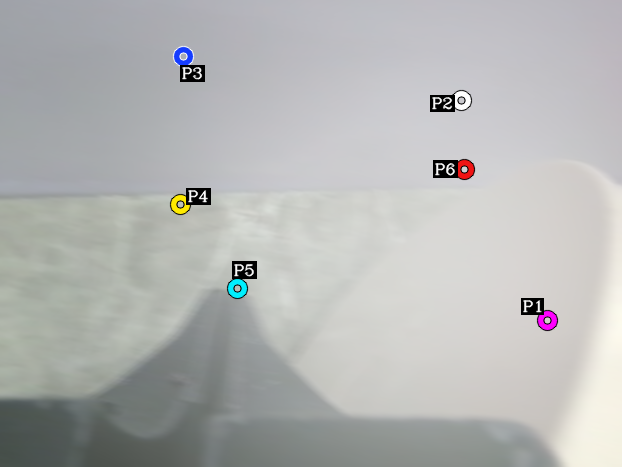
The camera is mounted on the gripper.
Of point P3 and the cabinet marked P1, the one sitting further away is point P3.
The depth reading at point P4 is 37.1 centimeters.
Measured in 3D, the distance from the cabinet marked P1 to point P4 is 26.2 centimeters.
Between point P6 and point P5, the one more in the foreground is point P5.
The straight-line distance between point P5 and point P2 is 17.9 centimeters.
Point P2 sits 34.8 centimeters from the camera.
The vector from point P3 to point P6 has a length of 26.9 centimeters.
